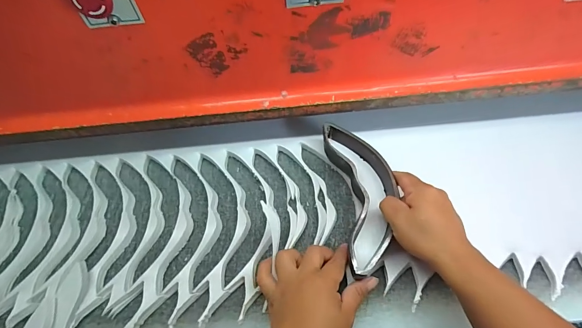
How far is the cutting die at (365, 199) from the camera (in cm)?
40.1
